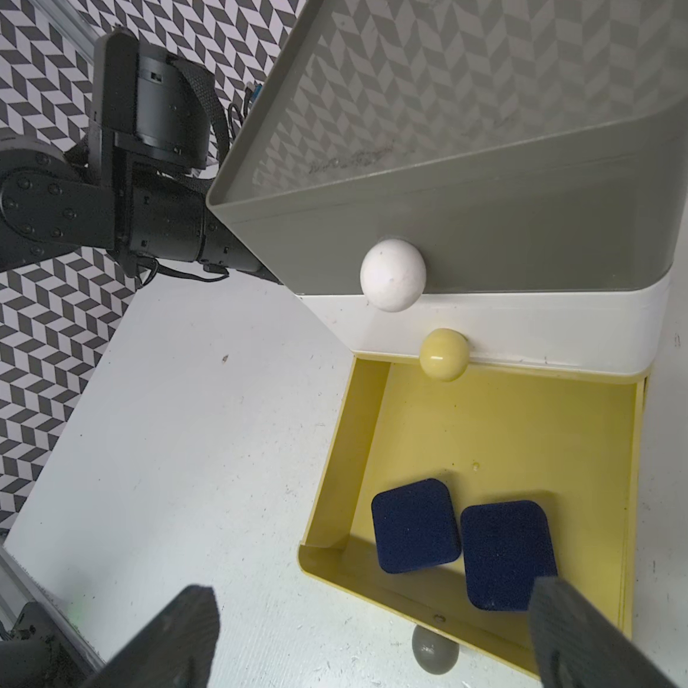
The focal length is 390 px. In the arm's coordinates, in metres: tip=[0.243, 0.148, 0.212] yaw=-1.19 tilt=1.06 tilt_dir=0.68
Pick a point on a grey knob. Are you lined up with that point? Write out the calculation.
Grey knob: pixel (434, 649)
Going straight down, the gripper lands at: (501, 610)
Gap right in the image ~ -0.041 m
Gap up in the image ~ -0.020 m
Image right, in the arm's axes = (cos(yaw), sin(yaw)) = (cos(-1.19), sin(-1.19)) = (0.372, -0.928)
Image up, in the arm's axes = (-sin(yaw), cos(yaw)) = (0.928, 0.372)
Move = gap right * image right + gap up * image up = -0.041 * (0.372, -0.928) + (-0.020) * (0.928, 0.372) = (-0.034, 0.031) m
Target = tip + move = (0.243, 0.148) + (-0.034, 0.031) = (0.209, 0.179) m
Length of the move = sqrt((-0.034)**2 + 0.031**2) = 0.046 m
Lined up (within 0.02 m)? 0.046 >= 0.02, so no
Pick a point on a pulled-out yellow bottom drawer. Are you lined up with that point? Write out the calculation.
Pulled-out yellow bottom drawer: pixel (513, 433)
Going straight down, the gripper lands at: (501, 610)
Gap right in the image ~ 0.024 m
Gap up in the image ~ 0.105 m
Image right, in the arm's axes = (cos(yaw), sin(yaw)) = (cos(-1.19), sin(-1.19)) = (0.372, -0.928)
Image up, in the arm's axes = (-sin(yaw), cos(yaw)) = (0.928, 0.372)
Move = gap right * image right + gap up * image up = 0.024 * (0.372, -0.928) + 0.105 * (0.928, 0.372) = (0.106, 0.017) m
Target = tip + move = (0.243, 0.148) + (0.106, 0.017) = (0.349, 0.165) m
Length of the move = sqrt(0.106**2 + 0.017**2) = 0.107 m
Lined up (within 0.02 m)? 0.107 >= 0.02, so no
